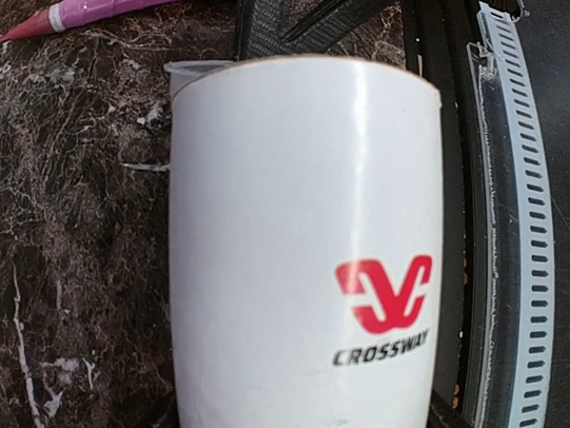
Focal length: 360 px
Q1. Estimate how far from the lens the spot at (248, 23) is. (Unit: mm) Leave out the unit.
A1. 98

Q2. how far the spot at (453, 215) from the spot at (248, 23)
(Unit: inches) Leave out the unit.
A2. 7.1

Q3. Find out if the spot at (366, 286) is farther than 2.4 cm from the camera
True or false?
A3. true

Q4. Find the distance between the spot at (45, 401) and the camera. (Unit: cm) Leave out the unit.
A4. 16.3

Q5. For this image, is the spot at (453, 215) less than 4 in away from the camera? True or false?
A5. false

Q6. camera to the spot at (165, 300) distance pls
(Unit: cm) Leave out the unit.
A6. 18.8

